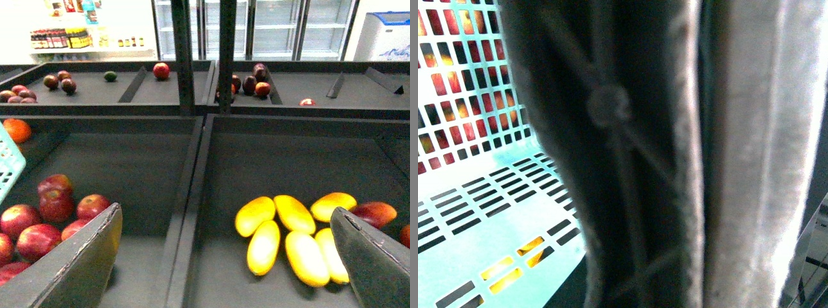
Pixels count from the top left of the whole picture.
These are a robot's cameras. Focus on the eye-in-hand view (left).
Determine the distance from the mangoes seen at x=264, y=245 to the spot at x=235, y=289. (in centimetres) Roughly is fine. Looks like 10 cm.
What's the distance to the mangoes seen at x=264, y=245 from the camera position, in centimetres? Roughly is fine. 50 cm from the camera.
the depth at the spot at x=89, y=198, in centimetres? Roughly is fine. The spot at x=89, y=198 sits about 61 cm away.
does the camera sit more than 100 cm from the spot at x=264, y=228 nope
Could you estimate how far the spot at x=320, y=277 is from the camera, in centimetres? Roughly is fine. That's 44 cm.
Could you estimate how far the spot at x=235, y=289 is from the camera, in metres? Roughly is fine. 0.48 m, roughly.
